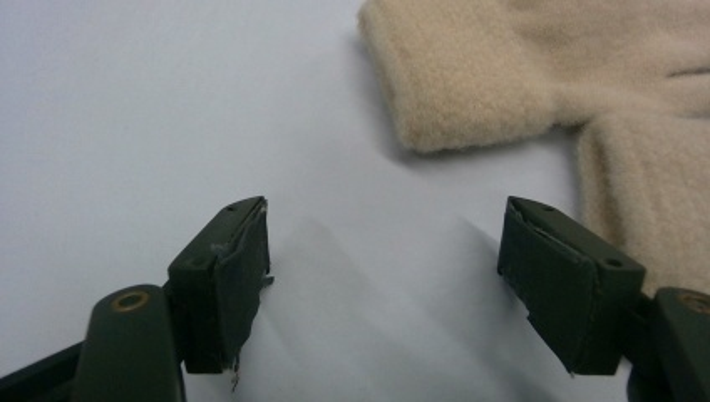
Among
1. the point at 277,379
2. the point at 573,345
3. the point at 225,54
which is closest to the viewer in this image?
the point at 573,345

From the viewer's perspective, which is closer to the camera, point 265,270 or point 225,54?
point 265,270

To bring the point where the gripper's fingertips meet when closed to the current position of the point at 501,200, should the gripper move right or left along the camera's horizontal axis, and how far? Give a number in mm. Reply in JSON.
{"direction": "right", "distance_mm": 39}

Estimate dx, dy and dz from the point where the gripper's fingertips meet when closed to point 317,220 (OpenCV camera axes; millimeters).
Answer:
(-20, 0, 2)

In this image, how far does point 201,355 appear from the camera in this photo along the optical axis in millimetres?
66

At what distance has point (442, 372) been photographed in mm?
93

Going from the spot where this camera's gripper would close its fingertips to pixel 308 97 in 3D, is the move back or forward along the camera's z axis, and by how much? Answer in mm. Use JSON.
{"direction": "forward", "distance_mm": 28}

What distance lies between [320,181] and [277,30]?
3.30 inches

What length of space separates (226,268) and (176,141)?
0.274 feet

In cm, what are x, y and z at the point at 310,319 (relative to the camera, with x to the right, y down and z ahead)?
(-1.2, 3.2, 9.9)

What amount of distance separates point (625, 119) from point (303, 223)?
0.337 feet

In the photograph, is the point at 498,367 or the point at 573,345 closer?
the point at 573,345

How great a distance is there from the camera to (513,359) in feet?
0.309

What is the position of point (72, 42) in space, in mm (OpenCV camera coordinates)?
(-125, -70, 160)

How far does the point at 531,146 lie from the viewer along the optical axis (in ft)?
0.420

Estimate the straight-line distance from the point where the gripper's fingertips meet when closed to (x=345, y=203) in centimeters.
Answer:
1.4

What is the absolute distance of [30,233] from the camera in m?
0.113

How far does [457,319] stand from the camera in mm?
99

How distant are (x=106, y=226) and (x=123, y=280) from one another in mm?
20

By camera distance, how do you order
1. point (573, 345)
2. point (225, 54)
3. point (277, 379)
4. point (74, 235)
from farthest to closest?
point (225, 54) > point (74, 235) > point (277, 379) > point (573, 345)

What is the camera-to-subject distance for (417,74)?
0.116 m

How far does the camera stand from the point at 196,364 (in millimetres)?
67

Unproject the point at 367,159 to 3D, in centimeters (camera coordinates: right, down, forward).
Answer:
(0.5, -1.4, 12.6)

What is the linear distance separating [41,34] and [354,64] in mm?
142

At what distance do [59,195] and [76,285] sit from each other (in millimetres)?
35

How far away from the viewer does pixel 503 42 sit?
0.416ft

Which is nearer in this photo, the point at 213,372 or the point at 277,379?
the point at 213,372
